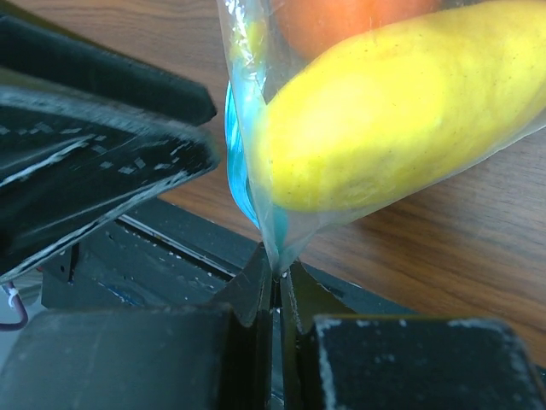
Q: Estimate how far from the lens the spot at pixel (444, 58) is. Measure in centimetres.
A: around 9.9cm
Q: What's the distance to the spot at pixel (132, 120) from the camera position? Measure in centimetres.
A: around 9.4cm
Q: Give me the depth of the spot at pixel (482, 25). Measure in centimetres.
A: around 10.7cm
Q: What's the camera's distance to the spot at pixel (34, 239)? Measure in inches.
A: around 4.1in
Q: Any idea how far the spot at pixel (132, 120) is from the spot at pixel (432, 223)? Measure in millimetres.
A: around 153mm
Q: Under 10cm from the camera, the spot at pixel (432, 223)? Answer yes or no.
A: no
